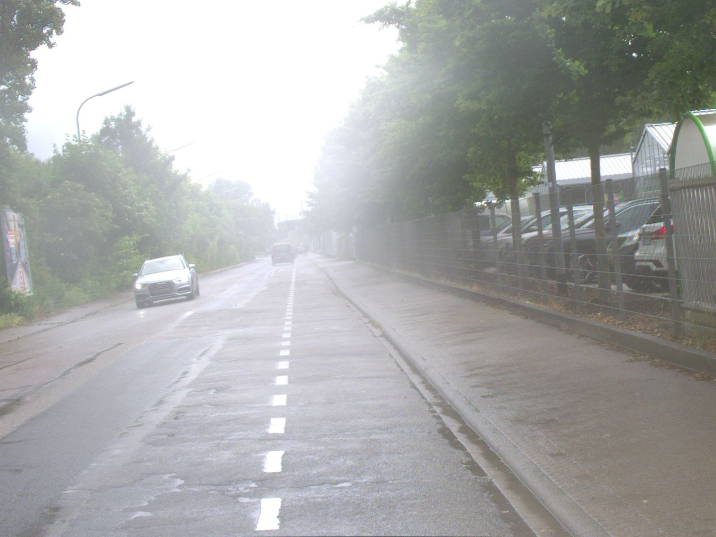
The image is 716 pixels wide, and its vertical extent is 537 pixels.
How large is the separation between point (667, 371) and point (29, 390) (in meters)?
7.68

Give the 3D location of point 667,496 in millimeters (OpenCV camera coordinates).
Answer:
(1658, 1213, 8201)

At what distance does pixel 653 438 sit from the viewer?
1020 cm

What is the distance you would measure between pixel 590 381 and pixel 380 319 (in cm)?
1536

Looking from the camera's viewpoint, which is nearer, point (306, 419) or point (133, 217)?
point (306, 419)

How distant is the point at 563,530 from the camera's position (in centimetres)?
772

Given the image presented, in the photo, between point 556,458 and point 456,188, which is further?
point 456,188

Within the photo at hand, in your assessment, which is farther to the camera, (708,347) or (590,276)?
(590,276)

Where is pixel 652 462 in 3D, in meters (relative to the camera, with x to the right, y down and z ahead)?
(1.79, 1.17, 9.31)

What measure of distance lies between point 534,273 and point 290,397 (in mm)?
10091

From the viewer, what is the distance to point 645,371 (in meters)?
13.9

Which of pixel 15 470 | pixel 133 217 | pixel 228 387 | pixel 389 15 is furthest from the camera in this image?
pixel 133 217

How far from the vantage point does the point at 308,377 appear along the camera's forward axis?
1721cm

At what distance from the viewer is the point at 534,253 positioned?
2430cm

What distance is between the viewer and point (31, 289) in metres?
46.2

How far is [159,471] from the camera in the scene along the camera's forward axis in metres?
10.3

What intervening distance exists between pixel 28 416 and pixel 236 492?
5719 millimetres

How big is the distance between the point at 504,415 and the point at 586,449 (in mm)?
2210

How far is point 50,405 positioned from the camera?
51.7 feet

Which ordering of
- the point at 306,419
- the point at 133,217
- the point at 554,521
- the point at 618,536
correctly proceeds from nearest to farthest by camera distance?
the point at 618,536, the point at 554,521, the point at 306,419, the point at 133,217

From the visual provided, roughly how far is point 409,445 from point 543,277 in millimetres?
12226

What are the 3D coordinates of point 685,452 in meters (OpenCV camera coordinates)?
(2.03, 1.13, 9.48)

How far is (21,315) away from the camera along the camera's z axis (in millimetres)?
45614
